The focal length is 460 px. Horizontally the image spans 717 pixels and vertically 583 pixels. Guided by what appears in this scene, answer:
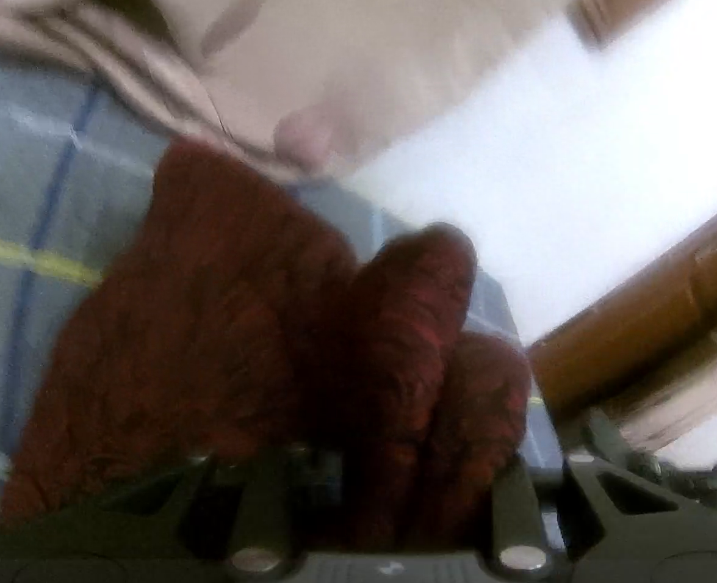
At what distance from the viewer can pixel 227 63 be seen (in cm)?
35.0

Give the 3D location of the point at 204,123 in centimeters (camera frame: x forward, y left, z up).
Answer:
(34.5, 13.0, 14.1)

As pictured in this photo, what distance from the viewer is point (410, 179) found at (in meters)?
0.506

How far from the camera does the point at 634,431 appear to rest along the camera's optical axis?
3.454ft

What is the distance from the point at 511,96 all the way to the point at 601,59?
118mm

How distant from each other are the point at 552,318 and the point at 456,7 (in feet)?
2.061

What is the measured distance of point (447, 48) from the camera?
37.1cm

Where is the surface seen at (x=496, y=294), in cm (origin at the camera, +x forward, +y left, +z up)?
(65.3, -20.5, -0.4)

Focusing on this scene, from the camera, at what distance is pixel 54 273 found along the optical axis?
7.98 inches

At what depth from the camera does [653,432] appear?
1.092 m

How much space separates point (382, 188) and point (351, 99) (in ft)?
0.428

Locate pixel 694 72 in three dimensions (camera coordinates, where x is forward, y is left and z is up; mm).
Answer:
(409, -423, 290)

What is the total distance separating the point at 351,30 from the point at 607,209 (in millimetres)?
466

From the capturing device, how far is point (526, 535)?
0.192 ft

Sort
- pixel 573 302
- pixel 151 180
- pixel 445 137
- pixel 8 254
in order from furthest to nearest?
1. pixel 573 302
2. pixel 445 137
3. pixel 151 180
4. pixel 8 254

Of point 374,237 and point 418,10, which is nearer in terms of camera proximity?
point 418,10

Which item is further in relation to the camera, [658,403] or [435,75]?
[658,403]

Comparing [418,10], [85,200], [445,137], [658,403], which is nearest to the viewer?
[85,200]

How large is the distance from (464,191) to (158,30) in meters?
0.387

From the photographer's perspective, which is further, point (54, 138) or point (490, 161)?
point (490, 161)

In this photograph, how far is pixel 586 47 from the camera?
15.22 inches

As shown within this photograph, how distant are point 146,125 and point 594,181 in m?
0.543

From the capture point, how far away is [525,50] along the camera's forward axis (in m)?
0.387
